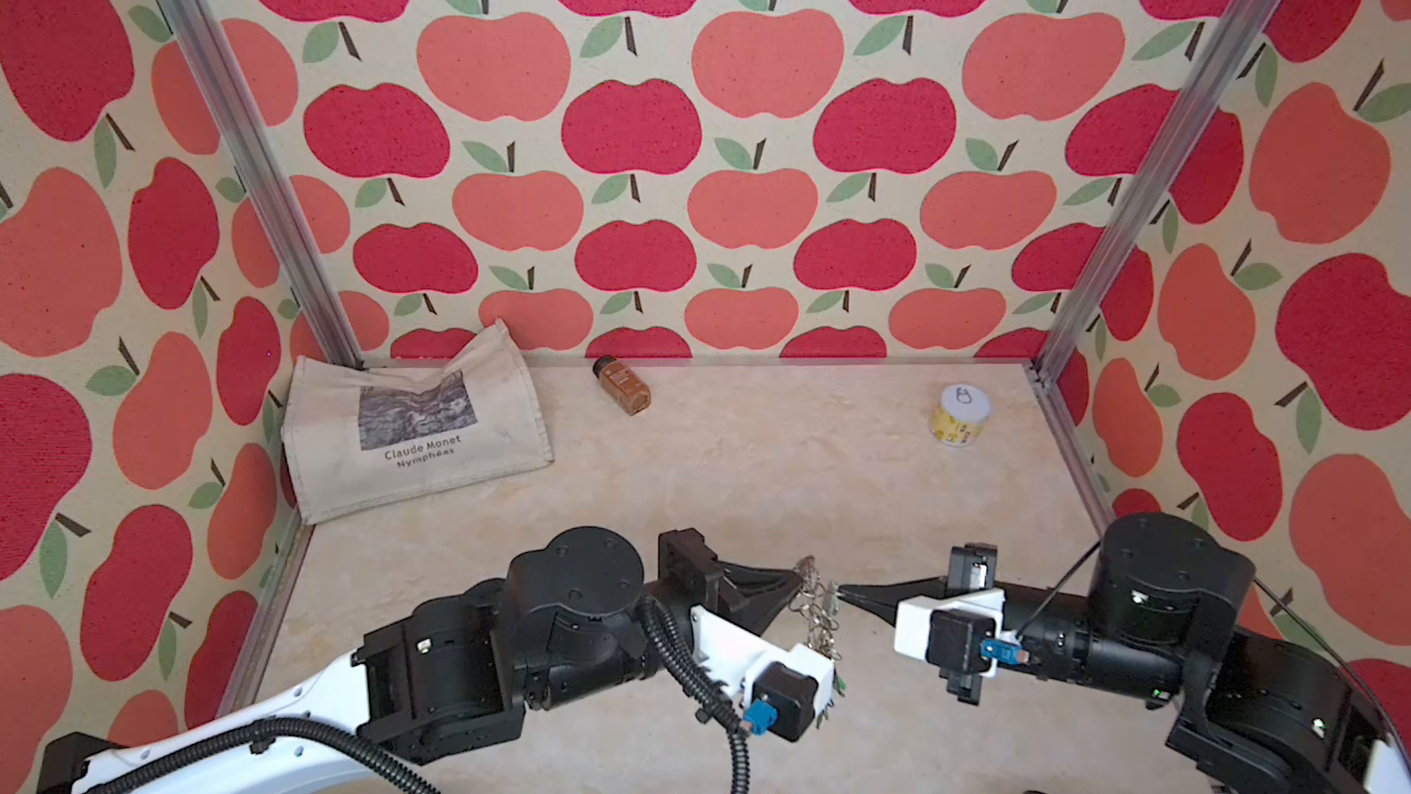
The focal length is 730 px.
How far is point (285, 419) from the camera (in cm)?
103.6
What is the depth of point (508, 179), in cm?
104.0
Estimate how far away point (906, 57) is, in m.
0.916
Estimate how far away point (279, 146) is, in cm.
98.8
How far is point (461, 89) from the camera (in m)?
0.941
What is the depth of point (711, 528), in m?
1.039
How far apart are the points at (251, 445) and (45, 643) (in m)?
0.364
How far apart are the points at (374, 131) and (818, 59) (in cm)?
58.6
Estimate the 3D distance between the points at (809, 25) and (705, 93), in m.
0.148
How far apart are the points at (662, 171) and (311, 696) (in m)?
0.833
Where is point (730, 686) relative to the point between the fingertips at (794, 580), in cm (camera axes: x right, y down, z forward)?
-5.8, 4.0, -11.0
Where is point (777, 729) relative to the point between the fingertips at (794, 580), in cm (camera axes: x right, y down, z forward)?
-3.3, 5.8, -12.8
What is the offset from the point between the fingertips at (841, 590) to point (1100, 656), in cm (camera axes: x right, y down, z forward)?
13.3, 1.9, -9.6
